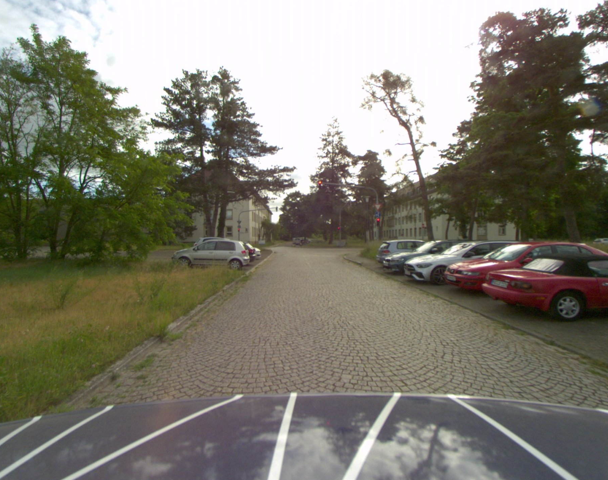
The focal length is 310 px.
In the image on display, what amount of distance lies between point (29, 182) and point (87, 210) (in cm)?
325

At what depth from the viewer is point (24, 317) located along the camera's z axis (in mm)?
6212

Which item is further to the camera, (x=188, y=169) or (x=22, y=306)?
(x=188, y=169)

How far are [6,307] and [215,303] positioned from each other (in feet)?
15.4

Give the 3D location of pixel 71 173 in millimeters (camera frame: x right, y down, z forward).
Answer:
(-11191, -3211, 14462)

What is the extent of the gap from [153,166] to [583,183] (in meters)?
18.9

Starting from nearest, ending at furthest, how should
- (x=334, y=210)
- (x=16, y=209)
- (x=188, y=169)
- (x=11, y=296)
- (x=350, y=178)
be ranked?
1. (x=11, y=296)
2. (x=16, y=209)
3. (x=188, y=169)
4. (x=350, y=178)
5. (x=334, y=210)

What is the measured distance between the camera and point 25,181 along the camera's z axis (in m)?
10.6

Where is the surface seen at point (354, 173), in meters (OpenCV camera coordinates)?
(10.11, -13.28, 61.53)

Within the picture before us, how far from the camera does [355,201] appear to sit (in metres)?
50.0

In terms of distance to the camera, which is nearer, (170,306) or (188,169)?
(170,306)

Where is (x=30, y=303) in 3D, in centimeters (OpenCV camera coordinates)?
(-646, 150, 705)

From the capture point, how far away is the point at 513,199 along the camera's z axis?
15.2 meters

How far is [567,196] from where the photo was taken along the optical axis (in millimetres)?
16767

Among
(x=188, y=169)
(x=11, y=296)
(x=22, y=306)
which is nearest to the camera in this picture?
(x=22, y=306)

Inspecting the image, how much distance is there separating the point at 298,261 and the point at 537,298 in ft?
53.3

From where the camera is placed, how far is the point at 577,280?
595cm

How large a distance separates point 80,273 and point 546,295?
14.0m

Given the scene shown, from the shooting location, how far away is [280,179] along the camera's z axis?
3537cm

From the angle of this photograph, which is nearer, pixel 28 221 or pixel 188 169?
pixel 28 221

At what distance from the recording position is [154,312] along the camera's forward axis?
585 centimetres

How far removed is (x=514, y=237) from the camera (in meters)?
65.1

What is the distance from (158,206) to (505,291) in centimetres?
1328
